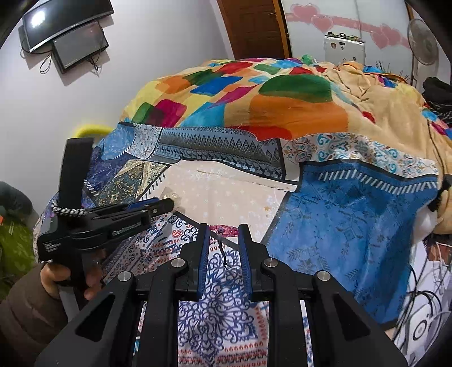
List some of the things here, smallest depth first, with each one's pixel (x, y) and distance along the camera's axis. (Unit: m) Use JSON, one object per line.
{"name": "colorful patterned blanket", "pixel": [330, 169], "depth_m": 0.229}
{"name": "green fabric", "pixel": [308, 88], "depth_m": 0.274}
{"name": "green fabric", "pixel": [140, 117], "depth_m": 0.557}
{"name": "green fabric", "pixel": [271, 70], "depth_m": 0.587}
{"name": "green fabric", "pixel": [200, 78], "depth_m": 0.604}
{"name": "green fabric", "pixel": [307, 59], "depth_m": 0.623}

